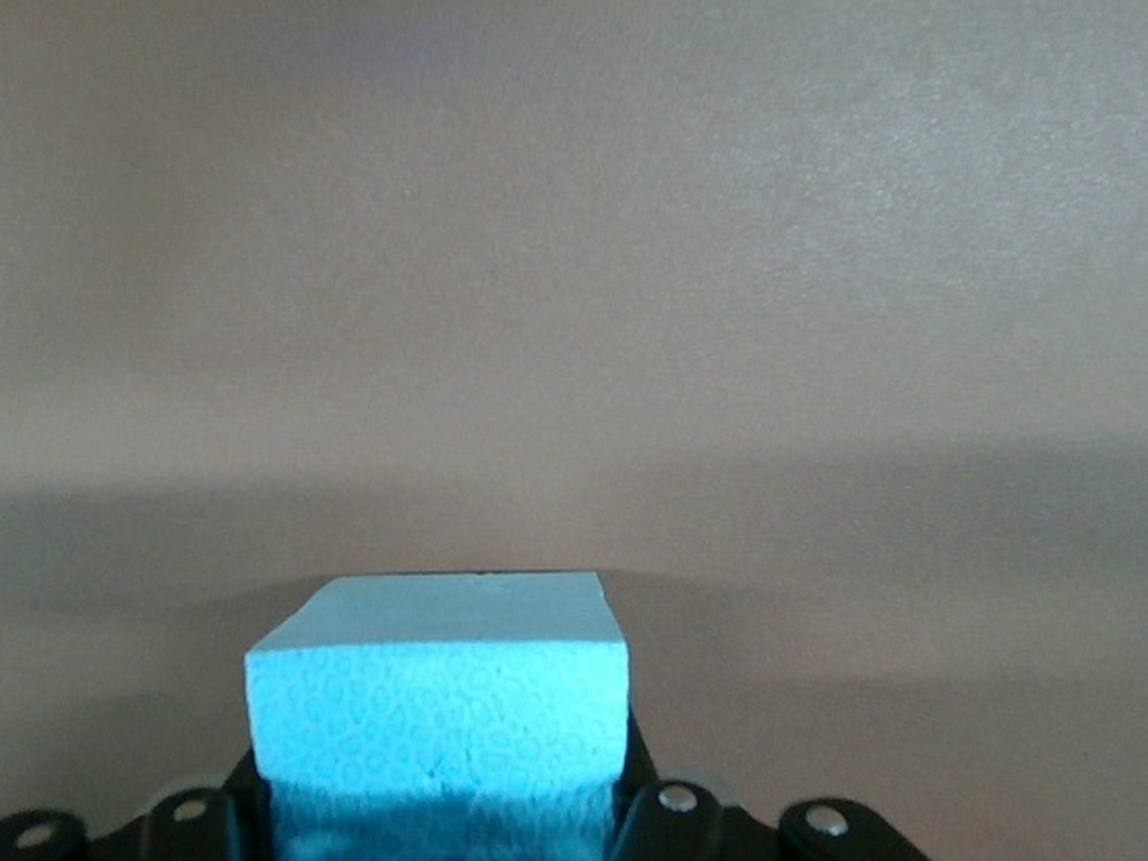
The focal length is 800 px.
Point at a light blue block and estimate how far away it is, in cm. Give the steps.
Location: (443, 715)
Edges: (255, 747), (625, 747)
Size in pixels = 625 - 255 = 370 px
Physical size: about 5.7 cm
Distance from the camera = focal length * physical size / size in pixels = 800 * 5.7 / 370 = 12.3 cm
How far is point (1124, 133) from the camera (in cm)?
17.6
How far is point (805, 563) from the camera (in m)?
0.19
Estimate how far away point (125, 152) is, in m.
0.19
